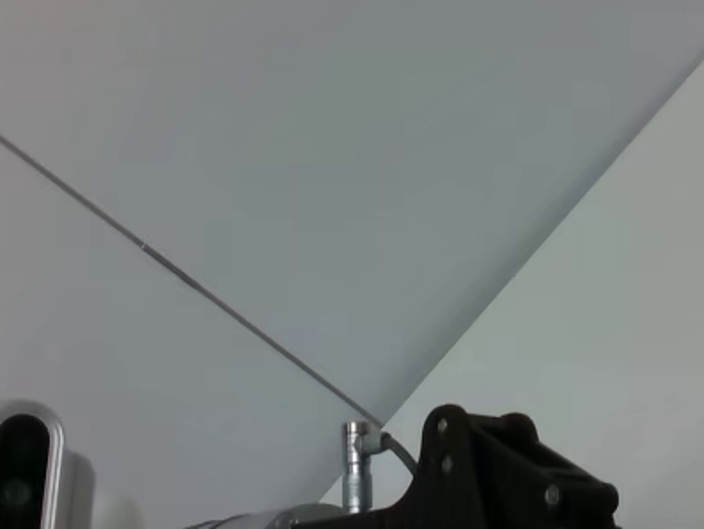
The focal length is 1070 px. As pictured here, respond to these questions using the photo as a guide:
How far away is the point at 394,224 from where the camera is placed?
28.59 inches

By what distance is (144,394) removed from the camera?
0.703m

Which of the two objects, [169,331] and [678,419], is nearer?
[678,419]

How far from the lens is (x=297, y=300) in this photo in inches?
28.29

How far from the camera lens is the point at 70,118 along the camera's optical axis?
644 millimetres

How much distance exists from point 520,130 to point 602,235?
0.092m

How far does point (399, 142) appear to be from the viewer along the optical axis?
2.333 feet

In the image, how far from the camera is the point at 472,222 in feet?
2.440

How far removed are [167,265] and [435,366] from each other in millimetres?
206

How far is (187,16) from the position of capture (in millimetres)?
648

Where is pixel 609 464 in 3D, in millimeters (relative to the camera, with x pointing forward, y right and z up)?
(567, 137, -106)

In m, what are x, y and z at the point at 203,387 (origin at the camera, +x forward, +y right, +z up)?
(0.714, -0.097, -0.081)

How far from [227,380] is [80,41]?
0.235m

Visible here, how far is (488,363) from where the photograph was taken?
2.361ft

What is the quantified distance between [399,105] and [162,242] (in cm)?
17.7

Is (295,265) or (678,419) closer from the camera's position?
(678,419)

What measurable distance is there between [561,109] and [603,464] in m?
0.275

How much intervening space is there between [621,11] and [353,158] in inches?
8.48

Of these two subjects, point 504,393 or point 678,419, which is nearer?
point 678,419

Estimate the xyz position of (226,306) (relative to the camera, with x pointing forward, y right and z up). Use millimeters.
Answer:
(705, -82, -27)

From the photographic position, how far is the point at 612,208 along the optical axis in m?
0.727
